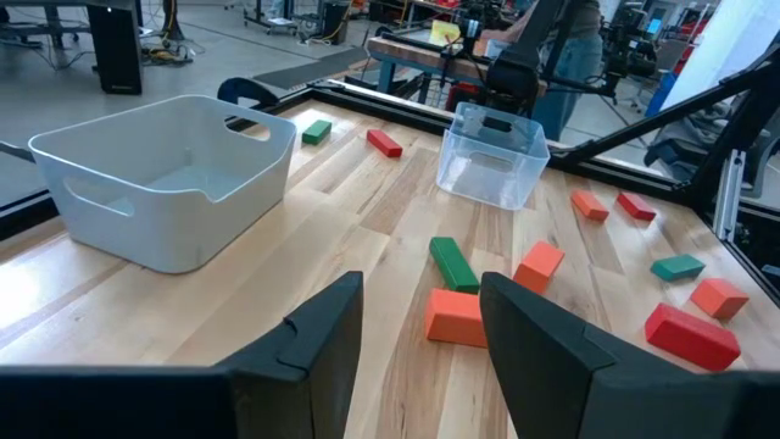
If this photo were mirrored left-to-right, would the orange block located at (453,316) appear on the left or right of the red block located at (678,333)?
Answer:
right
If the arm picks up objects in order from the left of the image to the right, which does it grab first, the red block located at (678,333) or the green block located at (458,276)?
Answer:
the green block
